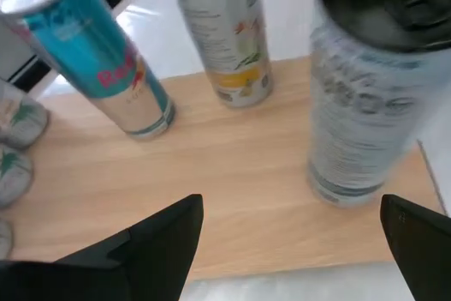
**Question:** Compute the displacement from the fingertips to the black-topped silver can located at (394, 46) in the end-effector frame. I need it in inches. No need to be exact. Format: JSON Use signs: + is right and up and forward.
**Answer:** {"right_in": 1, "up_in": 2, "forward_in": -1}

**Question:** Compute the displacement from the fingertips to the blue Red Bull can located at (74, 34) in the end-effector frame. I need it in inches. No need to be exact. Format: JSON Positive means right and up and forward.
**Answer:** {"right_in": -5, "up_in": 3, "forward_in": 3}

